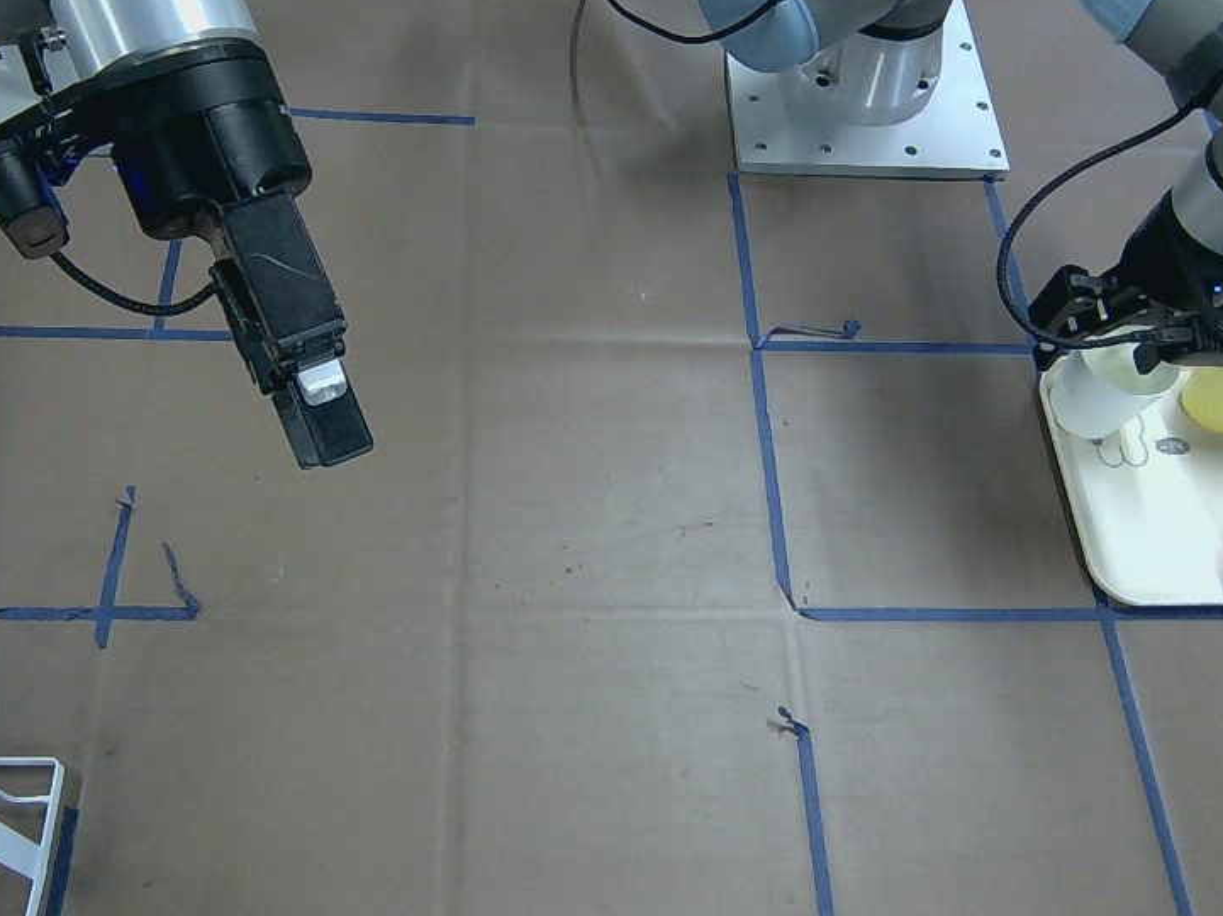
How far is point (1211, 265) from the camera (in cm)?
74.9
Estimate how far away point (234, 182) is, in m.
0.47
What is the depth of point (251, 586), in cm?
86.1
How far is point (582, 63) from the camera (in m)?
1.12
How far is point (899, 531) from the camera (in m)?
0.90
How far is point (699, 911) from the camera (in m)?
0.76
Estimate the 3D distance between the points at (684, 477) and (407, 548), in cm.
22.0
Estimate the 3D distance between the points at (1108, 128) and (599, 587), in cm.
70.1
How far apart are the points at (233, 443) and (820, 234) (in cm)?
53.4
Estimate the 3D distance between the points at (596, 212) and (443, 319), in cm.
17.3
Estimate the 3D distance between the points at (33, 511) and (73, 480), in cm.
3.7
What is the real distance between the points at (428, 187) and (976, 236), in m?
0.49
